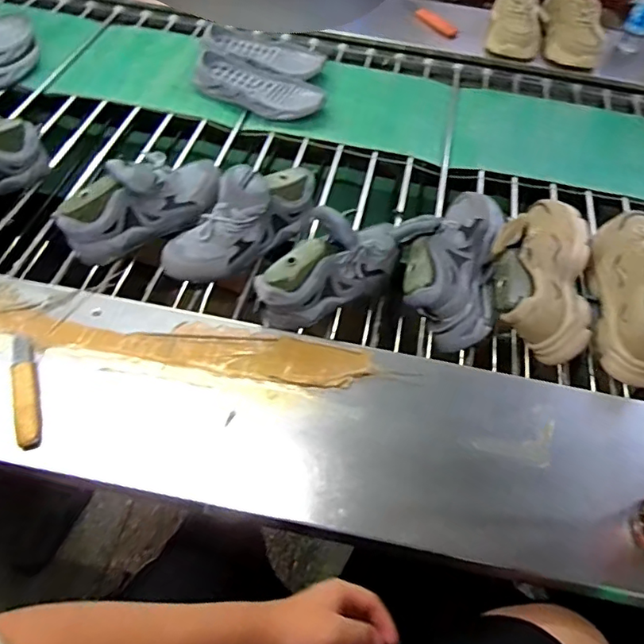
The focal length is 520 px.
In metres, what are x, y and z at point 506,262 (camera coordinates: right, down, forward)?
(0.274, -0.090, 0.754)

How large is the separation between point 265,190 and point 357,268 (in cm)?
17.7

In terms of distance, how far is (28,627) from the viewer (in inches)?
16.57

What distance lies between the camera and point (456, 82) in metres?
1.137

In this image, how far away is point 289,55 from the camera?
3.691 ft

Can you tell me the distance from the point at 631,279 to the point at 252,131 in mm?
722

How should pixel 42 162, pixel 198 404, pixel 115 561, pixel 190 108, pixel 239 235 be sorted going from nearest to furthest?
1. pixel 198 404
2. pixel 239 235
3. pixel 42 162
4. pixel 190 108
5. pixel 115 561

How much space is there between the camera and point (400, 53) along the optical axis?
1.171 meters

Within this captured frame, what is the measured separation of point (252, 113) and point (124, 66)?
30.6 cm

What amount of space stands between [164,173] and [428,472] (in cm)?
58.6

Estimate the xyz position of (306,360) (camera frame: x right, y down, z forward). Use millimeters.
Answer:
(-17, 49, 715)

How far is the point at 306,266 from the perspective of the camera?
27.74 inches

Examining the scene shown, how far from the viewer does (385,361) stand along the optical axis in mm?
712

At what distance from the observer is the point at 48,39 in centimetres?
105.6

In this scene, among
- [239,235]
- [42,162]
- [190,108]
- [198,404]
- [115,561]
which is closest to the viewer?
[198,404]

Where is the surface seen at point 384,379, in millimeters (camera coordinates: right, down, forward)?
(86, 73, 701)

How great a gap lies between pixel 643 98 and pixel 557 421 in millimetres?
891

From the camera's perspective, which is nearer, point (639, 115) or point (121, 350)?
point (121, 350)

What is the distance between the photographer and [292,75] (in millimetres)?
1060

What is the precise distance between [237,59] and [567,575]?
41.29 inches

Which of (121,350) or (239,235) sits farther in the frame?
(239,235)

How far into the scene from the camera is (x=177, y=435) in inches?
25.93

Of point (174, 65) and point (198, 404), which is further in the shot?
point (174, 65)
